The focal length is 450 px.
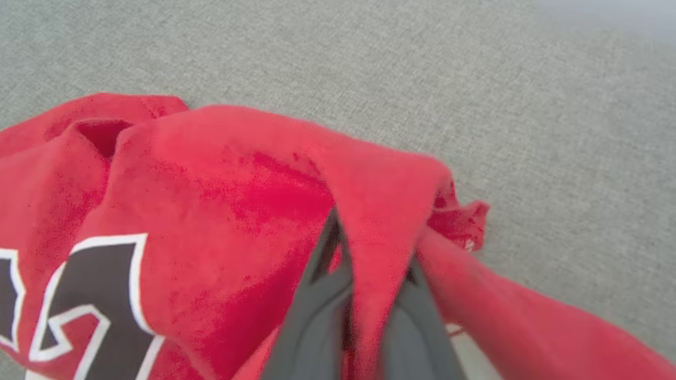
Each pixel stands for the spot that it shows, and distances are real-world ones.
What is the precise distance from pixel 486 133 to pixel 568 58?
7.8 cm

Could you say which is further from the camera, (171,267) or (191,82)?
(191,82)

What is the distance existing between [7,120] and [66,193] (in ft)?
0.544

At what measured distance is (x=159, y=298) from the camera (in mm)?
111

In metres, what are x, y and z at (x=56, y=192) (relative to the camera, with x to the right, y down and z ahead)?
(-0.087, 0.001, 0.142)

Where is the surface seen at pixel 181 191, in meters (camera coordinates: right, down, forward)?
(-0.042, 0.000, 0.123)

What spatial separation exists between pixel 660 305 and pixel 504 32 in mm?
172

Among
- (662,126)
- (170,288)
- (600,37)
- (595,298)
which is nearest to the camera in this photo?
(170,288)

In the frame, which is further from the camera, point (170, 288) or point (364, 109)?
point (364, 109)

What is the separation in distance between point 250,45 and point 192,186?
0.173 metres

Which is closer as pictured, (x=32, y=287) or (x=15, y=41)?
(x=32, y=287)

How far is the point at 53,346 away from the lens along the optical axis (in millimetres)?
123

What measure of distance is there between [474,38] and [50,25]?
272 millimetres

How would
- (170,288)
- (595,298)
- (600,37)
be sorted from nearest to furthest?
(170,288) < (595,298) < (600,37)

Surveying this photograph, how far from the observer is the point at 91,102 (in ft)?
0.798

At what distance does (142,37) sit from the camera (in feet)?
0.928

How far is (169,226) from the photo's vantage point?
4.71 inches

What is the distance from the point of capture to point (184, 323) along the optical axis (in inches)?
4.33

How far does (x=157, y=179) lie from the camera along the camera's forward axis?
0.127 metres

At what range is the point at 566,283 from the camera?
194 mm

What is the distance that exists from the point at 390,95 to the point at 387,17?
0.063 m

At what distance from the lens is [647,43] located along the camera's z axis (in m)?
0.261

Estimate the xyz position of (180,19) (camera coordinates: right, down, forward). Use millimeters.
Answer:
(-100, -108, 288)
